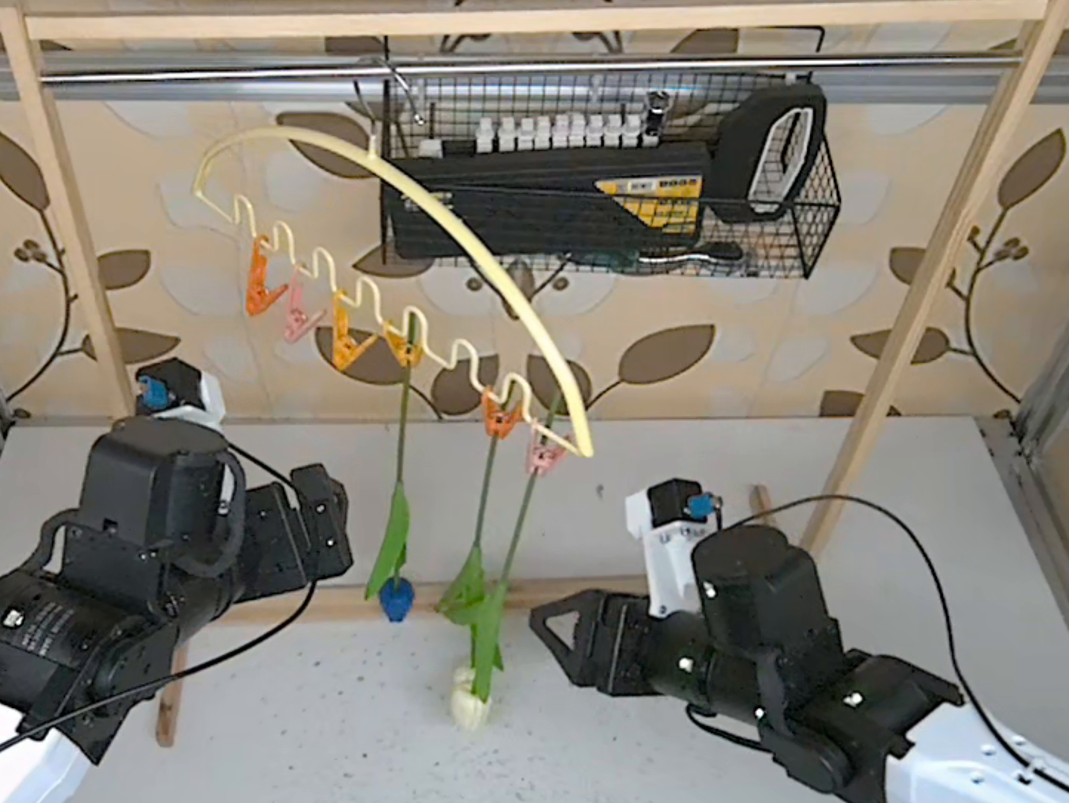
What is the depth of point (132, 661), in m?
0.49
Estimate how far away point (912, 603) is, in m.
1.08
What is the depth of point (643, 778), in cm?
96.1
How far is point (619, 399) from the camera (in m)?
1.25
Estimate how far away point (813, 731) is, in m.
0.60
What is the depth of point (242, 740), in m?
0.99
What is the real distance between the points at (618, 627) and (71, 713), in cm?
36.8
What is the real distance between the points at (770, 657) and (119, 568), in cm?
36.3
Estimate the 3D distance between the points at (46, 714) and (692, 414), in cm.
93.3
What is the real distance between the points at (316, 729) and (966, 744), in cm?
59.6
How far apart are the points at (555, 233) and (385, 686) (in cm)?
43.4
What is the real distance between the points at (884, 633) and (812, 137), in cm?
47.3
